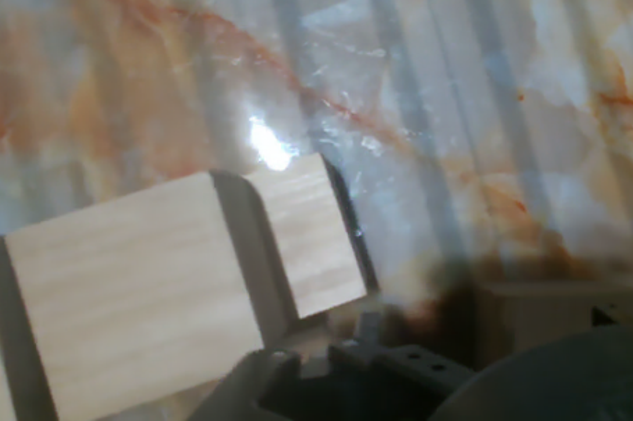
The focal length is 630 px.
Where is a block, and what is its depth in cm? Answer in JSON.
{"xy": [162, 289], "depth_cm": 18.0}
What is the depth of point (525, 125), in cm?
30.2
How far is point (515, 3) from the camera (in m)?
0.30
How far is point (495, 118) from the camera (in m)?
0.30
